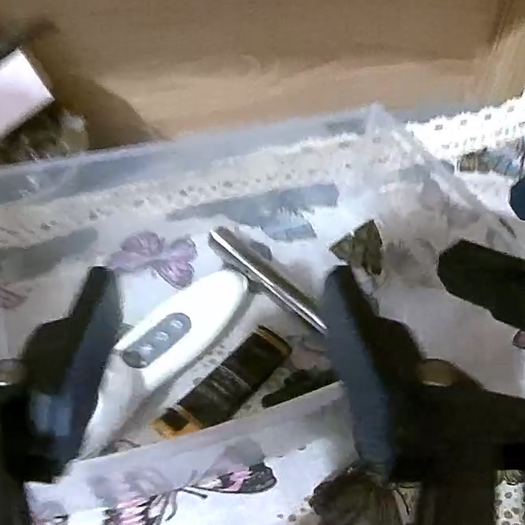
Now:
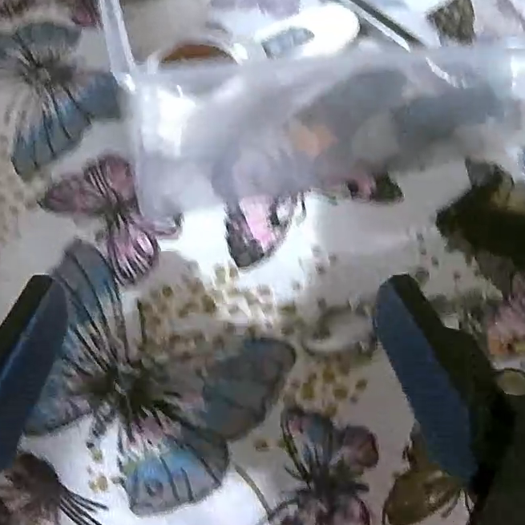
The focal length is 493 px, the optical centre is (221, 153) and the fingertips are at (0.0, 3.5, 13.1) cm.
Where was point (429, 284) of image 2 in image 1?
out of view
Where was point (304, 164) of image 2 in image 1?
[178, 460]
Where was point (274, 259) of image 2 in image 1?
out of view
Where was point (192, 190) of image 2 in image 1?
[75, 496]
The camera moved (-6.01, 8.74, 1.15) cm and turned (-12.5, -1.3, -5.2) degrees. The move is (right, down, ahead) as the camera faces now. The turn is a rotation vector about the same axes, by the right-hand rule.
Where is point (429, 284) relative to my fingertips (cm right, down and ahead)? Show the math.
Match in image 1: out of view, so can't triangulate
Depth by eye ≈ 17.6 cm
Right of the camera ≈ 8.1 cm
Down from the camera ≈ 5.1 cm
From the fingertips = (right, down, depth) - fingertips = (8.1, 5.1, 17.6) - (0.0, 3.5, 13.1) = (8.1, 1.6, 4.5) cm
Is that point where the fingertips would close? no
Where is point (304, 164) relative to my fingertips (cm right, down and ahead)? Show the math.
Match in image 1: (178, 460)
Lens distortion: too large to triangulate
Depth by eye ≈ 18.0 cm
Right of the camera = (x - centre x) · depth / focal length = (304 - 221) · 18.0 / 493 = 3.0 cm
Down from the camera = (y - centre y) · depth / focal length = (164 - 153) · 18.0 / 493 = 0.4 cm
From the fingertips = (right, down, depth) - fingertips = (3.0, 0.4, 18.0) - (0.0, 3.5, 13.1) = (3.0, -3.1, 4.9) cm
Is that point where the fingertips would close? no
